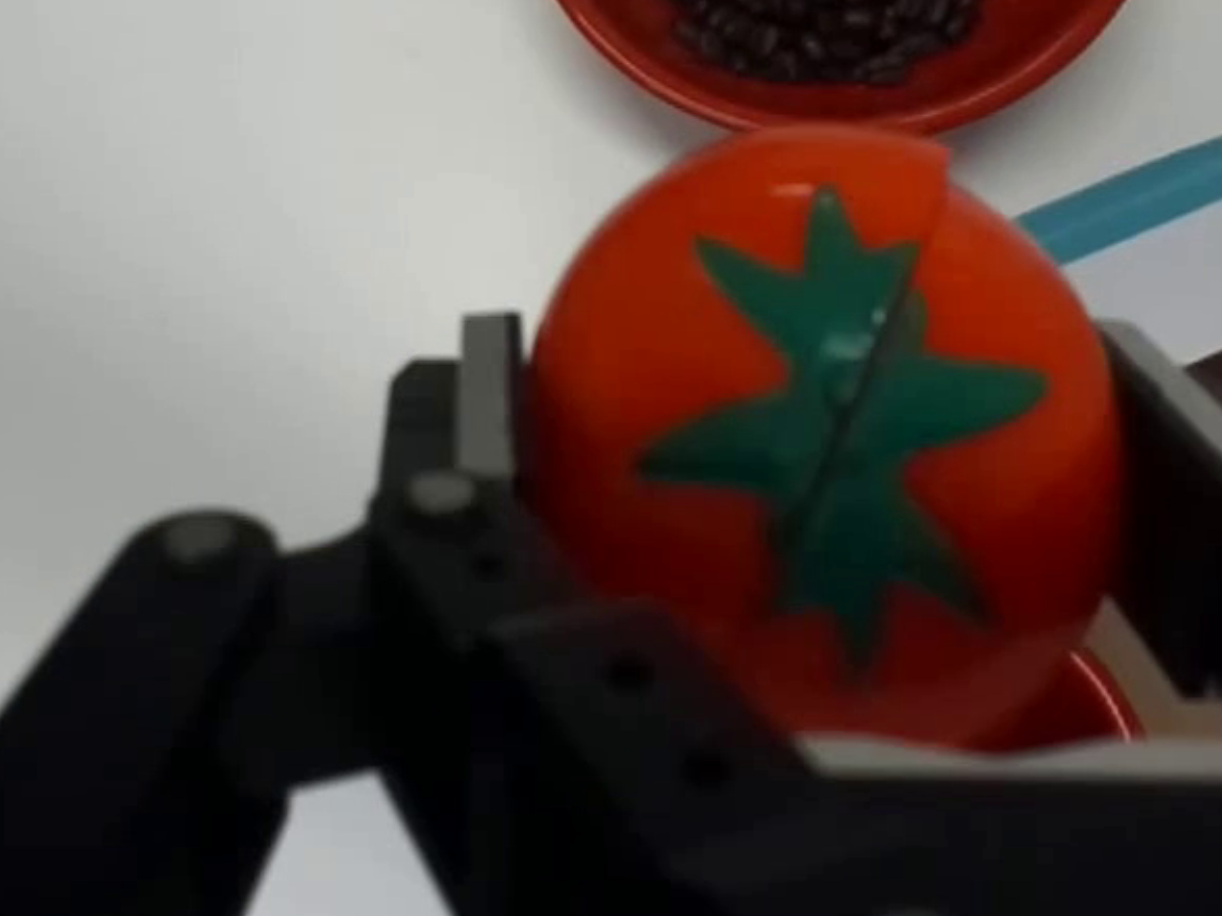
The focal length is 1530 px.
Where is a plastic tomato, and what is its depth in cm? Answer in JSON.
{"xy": [823, 446], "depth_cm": 14.0}
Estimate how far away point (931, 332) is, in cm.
14.1
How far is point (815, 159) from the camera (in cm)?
15.1
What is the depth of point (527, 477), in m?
0.15
